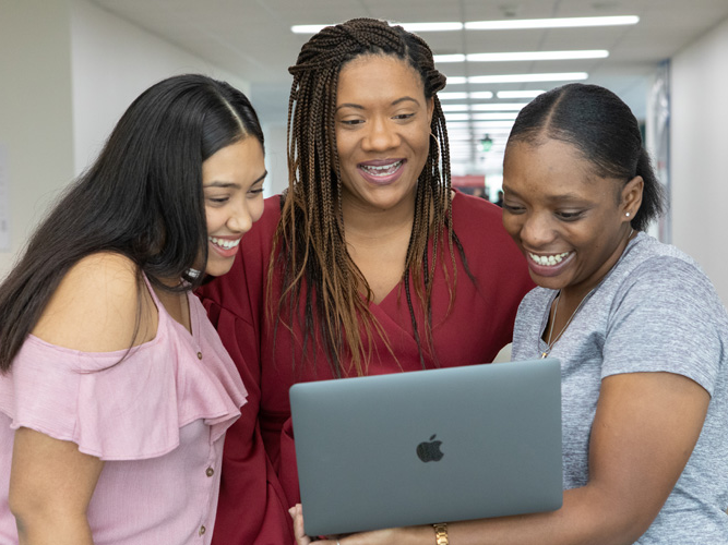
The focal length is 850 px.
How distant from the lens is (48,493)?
3.84ft

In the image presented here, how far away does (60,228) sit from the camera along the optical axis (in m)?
1.28

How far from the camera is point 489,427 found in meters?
1.12

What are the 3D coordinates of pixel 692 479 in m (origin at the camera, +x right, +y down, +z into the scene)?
(0.47, 0.30, 1.21)

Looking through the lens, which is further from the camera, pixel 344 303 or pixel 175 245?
pixel 344 303

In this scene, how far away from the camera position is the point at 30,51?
17.4ft

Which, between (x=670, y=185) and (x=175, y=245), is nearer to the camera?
(x=175, y=245)

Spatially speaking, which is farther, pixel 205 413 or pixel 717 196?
pixel 717 196

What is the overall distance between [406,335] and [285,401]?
296 millimetres

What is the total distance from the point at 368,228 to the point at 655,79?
871cm

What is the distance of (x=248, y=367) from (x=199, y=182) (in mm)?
572

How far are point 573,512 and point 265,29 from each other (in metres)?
6.56

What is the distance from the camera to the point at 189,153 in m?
1.32

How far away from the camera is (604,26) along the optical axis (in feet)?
23.5

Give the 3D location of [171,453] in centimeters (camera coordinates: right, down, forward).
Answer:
(-31, 30, 138)

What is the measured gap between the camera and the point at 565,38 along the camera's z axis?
762cm

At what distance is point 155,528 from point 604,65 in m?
8.90

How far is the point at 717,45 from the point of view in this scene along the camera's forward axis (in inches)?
276

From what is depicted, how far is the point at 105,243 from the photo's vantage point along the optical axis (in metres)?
1.26

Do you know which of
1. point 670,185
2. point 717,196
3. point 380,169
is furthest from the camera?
point 670,185

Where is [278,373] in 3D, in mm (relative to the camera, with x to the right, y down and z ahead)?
(-180, 213, 1789)

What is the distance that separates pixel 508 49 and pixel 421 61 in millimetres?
6745

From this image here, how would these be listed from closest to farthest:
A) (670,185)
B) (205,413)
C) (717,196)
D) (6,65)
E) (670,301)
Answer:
(670,301) < (205,413) < (6,65) < (717,196) < (670,185)
